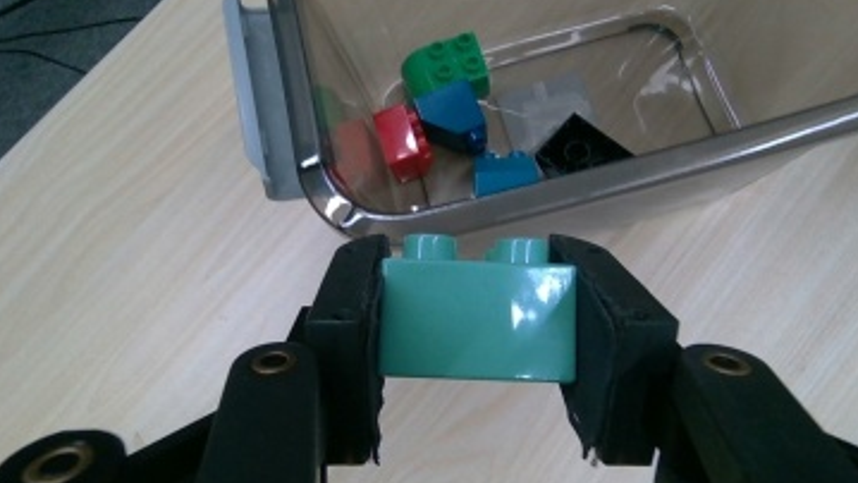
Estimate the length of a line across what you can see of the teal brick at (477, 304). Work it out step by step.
Actual span ~ 2.0 cm
Edge pixels: (476, 377), (479, 260)
Span in the image = sqrt((479 - 476)**2 + (377 - 260)**2) = 117 px
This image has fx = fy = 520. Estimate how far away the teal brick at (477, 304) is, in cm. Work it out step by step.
Depth = focal length * actual span / span in the image = 520 * 2.0 / 117 = 8.9 cm
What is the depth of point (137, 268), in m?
0.318
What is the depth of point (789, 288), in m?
0.267
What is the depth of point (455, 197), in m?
0.300
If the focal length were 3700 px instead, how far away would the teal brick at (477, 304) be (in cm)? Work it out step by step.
Depth = focal length * actual span / span in the image = 3700 * 2.0 / 117 = 63.2 cm
